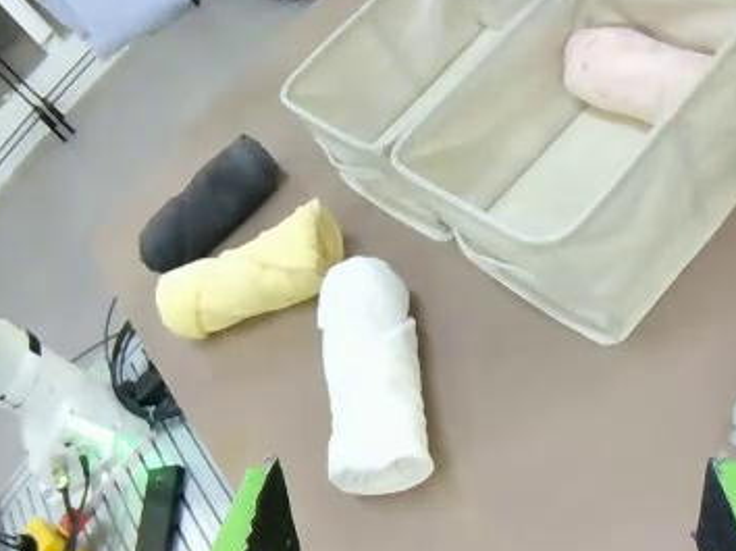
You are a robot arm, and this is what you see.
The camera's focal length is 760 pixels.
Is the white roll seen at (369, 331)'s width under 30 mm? no
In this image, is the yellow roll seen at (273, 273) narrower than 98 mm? yes
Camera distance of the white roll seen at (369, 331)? around 638 mm
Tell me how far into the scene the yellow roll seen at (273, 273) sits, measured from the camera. around 751 mm
